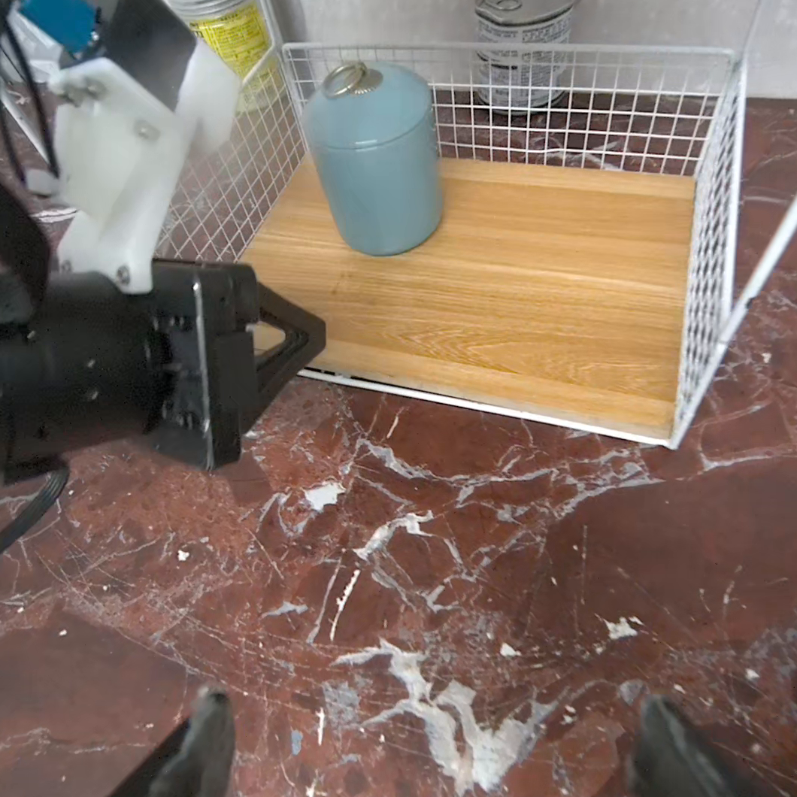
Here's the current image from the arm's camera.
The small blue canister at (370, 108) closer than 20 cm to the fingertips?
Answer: no
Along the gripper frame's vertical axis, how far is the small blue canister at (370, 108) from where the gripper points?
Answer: up 11.0 cm
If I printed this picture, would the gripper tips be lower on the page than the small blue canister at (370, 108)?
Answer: yes
